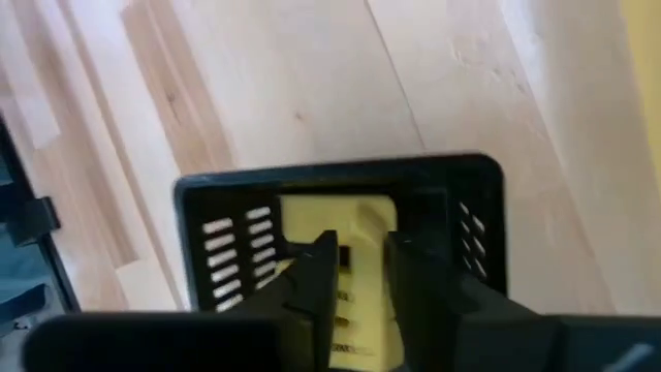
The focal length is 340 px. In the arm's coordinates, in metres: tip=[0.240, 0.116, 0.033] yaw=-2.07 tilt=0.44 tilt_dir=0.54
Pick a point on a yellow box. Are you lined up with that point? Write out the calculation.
Yellow box: at (355, 271)
Spot straight below the gripper: (364, 244)
Error right in the image ≈ -0.003 m
Error up in the image ≈ -0.009 m
Image right, in the arm's axes = (cos(yaw), sin(yaw)) = (cos(-2.07), sin(-2.07)) = (-0.479, -0.878)
Image up, in the arm's axes = (-sin(yaw), cos(yaw)) = (0.878, -0.479)
Move = error right * image right + error up * image up = -0.003 * (-0.479, -0.878) + (-0.009) * (0.878, -0.479) = (-0.006, 0.007) m
Goal = tip + move = (0.240, 0.116) + (-0.006, 0.007) = (0.234, 0.123) m
Distance to move = sqrt((-0.006)^2 + 0.007^2) = 0.009 m
Lined up (within 0.02 m)? 0.009 < 0.02, so yes
